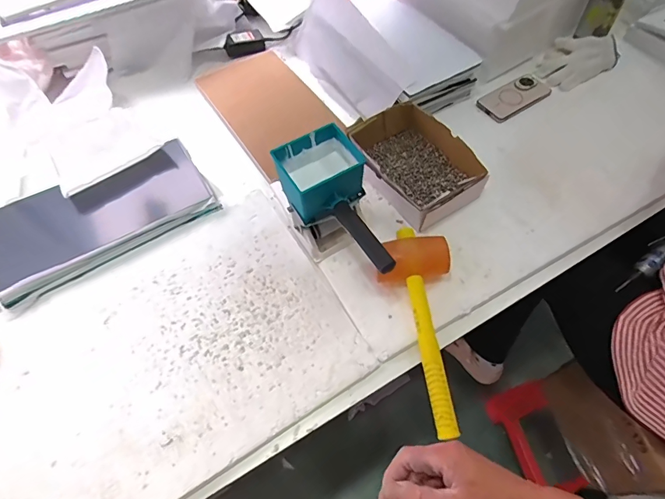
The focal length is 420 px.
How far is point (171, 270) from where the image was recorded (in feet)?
2.42

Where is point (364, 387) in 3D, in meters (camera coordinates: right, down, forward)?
(0.049, 0.205, 0.624)

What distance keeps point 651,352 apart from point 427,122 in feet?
1.83

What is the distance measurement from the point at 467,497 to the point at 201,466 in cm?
36.1

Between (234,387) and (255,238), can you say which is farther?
(255,238)

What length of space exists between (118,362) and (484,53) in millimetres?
957

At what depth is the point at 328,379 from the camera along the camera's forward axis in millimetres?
619

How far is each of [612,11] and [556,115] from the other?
0.38 metres

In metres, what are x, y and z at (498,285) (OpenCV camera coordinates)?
(0.283, 0.061, 0.694)

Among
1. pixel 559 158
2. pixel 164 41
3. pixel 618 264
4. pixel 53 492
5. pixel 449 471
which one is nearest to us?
pixel 449 471

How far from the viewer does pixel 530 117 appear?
92.2cm

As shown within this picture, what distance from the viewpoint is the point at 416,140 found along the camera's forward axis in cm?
85.7

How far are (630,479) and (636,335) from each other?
13.70 inches

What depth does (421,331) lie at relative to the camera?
62.7 centimetres

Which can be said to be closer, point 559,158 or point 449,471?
point 449,471

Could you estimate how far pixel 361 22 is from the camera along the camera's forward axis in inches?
36.37

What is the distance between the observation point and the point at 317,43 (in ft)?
3.35

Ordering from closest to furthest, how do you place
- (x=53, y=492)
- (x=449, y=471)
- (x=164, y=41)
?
(x=449, y=471), (x=53, y=492), (x=164, y=41)

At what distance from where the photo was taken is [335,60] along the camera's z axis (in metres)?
0.99

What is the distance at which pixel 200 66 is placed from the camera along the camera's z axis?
1.06m

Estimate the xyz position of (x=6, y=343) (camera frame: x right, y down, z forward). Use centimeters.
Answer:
(-49.3, 14.3, 68.9)

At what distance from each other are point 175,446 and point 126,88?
855 millimetres

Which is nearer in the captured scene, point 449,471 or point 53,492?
point 449,471
